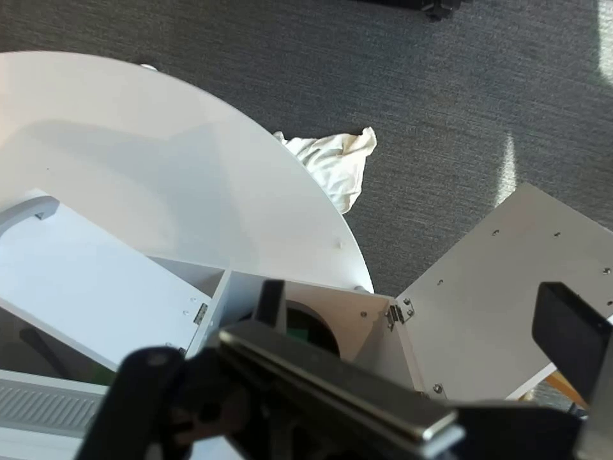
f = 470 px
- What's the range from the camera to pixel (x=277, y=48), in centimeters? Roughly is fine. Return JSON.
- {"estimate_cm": 145}
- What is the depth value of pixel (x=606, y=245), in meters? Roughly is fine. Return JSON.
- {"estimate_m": 0.45}
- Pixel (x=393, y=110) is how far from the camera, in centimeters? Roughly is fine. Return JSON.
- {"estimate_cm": 150}
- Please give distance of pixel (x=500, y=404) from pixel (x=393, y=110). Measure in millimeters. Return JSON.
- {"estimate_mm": 1482}
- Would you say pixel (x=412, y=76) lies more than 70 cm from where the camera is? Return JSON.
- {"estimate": true}
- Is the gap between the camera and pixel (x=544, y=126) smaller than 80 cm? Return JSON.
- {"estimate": false}
